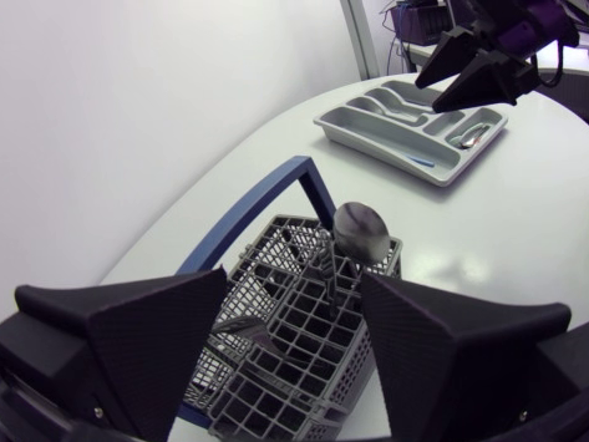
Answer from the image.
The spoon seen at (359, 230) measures 4.1cm across.
